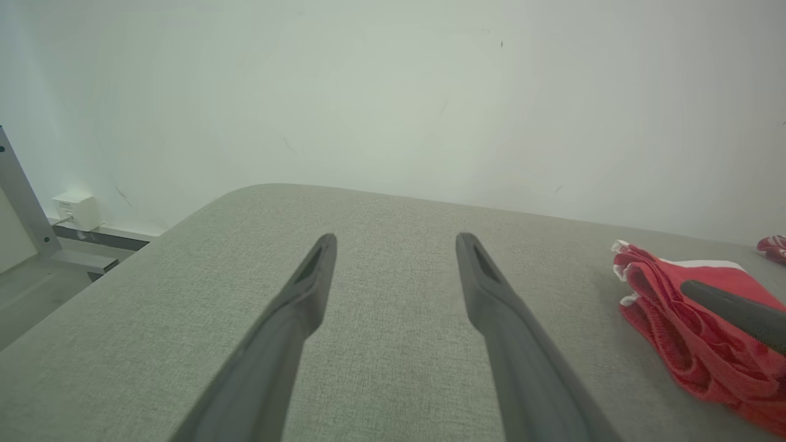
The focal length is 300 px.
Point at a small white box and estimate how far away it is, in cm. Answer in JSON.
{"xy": [77, 206], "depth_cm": 71.9}
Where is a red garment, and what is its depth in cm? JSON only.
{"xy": [708, 372], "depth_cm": 18.6}
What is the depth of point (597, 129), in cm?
55.9
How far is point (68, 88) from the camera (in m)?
0.625
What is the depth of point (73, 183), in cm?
74.0
